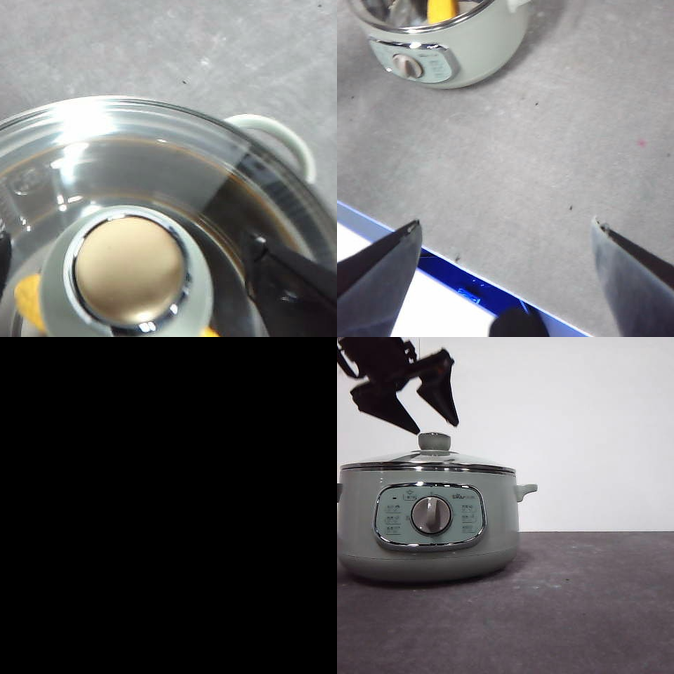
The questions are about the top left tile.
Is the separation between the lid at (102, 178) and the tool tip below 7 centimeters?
no

